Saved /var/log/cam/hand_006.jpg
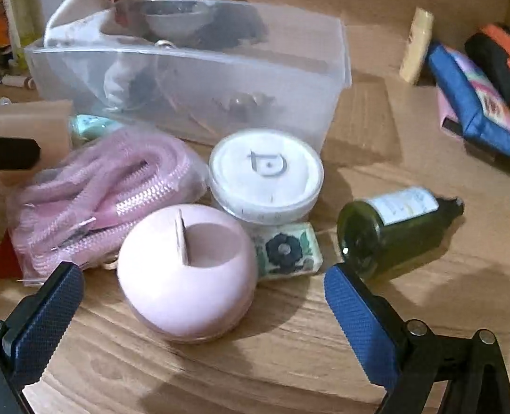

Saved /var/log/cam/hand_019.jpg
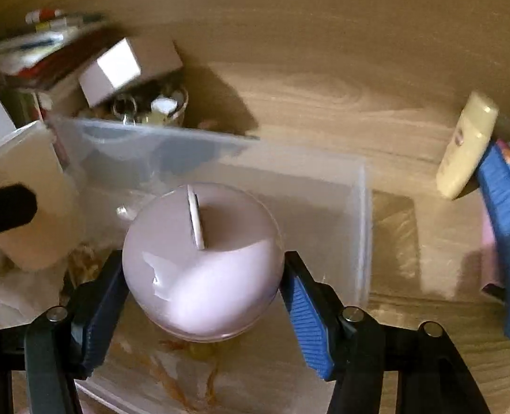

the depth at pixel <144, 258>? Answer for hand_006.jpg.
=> 0.106 m
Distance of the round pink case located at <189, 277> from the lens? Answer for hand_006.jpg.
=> 0.104 m
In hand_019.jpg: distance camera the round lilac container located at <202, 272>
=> 0.087 m
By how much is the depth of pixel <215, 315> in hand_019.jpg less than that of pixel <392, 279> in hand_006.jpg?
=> 0.068 m
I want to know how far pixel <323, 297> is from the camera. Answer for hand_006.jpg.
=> 0.145 m
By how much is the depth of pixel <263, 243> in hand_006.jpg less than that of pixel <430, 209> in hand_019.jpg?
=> 0.090 m
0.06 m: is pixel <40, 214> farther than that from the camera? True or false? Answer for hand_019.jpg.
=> true
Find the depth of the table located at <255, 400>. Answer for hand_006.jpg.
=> 0.109 m
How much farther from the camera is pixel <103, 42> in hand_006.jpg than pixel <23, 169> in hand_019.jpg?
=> 0.063 m
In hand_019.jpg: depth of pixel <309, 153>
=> 0.168 m
